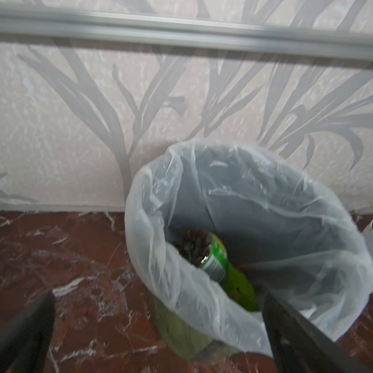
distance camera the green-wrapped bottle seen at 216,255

257 mm.

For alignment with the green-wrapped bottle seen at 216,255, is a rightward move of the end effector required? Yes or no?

Yes.

